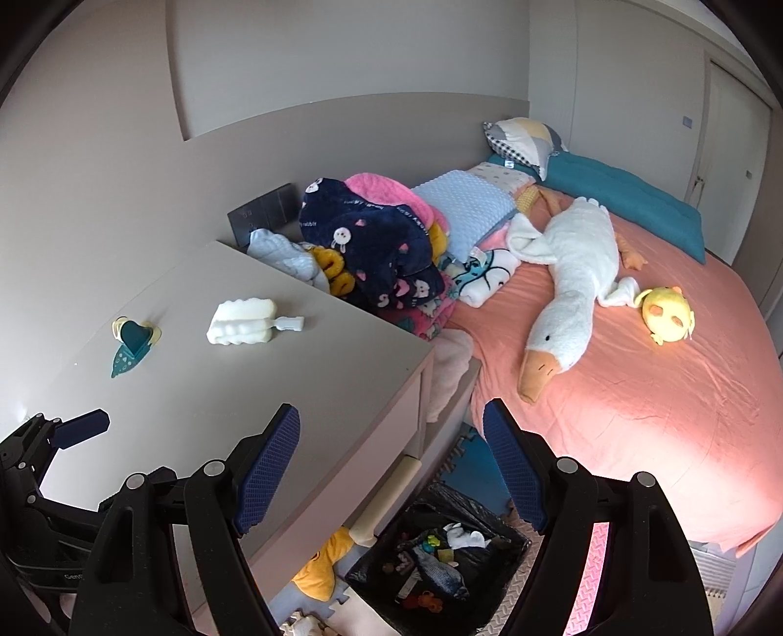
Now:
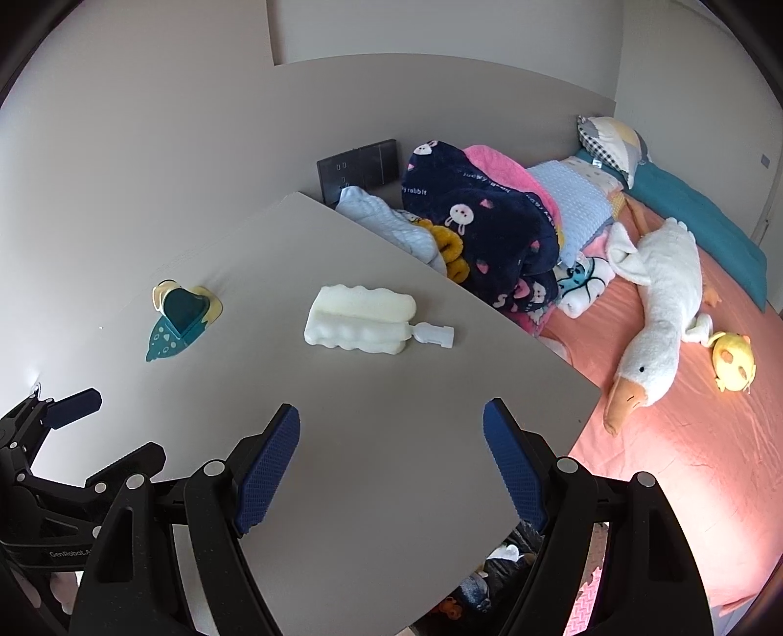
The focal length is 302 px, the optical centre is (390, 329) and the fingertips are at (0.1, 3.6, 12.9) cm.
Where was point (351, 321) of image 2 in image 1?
[233, 323]
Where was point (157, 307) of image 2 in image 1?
[116, 336]
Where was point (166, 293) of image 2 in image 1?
[121, 325]
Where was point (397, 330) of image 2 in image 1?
[260, 323]
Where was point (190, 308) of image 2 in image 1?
[139, 336]
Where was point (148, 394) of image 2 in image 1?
[114, 400]
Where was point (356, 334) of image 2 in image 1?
[236, 330]
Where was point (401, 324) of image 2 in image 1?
[263, 319]
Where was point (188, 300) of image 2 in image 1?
[137, 329]
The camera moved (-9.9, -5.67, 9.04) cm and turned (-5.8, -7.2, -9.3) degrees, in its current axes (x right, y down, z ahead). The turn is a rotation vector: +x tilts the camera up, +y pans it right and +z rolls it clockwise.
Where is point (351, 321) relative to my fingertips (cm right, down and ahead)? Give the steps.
Same point in image 1: (233, 323)
Lens distortion: too large to triangulate
Depth by eye ≈ 22.6 cm
Right of the camera = (x - centre x) · depth / focal length = (351 - 390) · 22.6 / 302 = -2.9 cm
Down from the camera = (y - centre y) · depth / focal length = (321 - 329) · 22.6 / 302 = -0.6 cm
From the fingertips = (right, down, depth) - fingertips = (-2.9, -0.6, 22.6) - (0.1, 3.6, 12.9) = (-3.0, -4.2, 9.7) cm
Would closing now pinch that exact spot? no
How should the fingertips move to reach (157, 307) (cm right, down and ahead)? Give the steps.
Same point in image 1: (116, 336)
Lens distortion: too large to triangulate
Depth by eye ≈ 23.6 cm
Right of the camera ≈ -23.4 cm
Down from the camera ≈ -2.2 cm
From the fingertips = (right, down, depth) - fingertips = (-23.4, -2.2, 23.6) - (0.1, 3.6, 12.9) = (-23.5, -5.8, 10.7) cm
Would closing now pinch that exact spot? no
